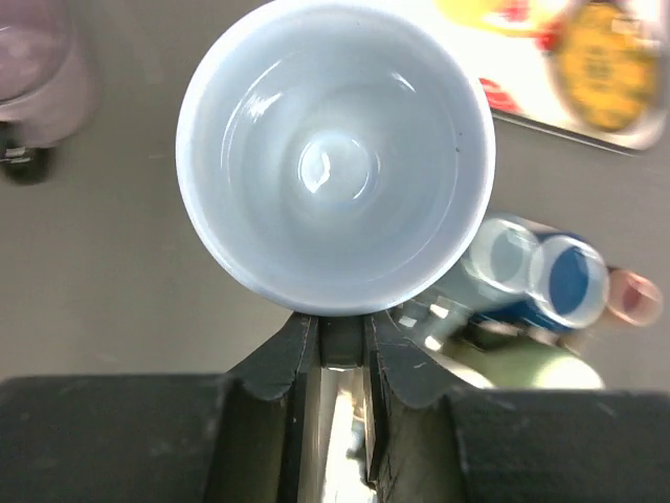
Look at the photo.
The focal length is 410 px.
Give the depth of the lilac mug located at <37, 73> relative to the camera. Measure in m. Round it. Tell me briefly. Around 0.28 meters.
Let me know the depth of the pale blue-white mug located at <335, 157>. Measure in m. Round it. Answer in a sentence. The camera is 0.14 meters from the pale blue-white mug located at <335, 157>.
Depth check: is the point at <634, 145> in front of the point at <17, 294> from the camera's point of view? no
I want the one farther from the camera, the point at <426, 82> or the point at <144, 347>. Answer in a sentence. It would be the point at <144, 347>.
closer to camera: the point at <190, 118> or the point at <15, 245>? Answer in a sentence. The nearer one is the point at <190, 118>.
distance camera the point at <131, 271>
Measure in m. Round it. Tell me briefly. Looks like 0.30 meters.
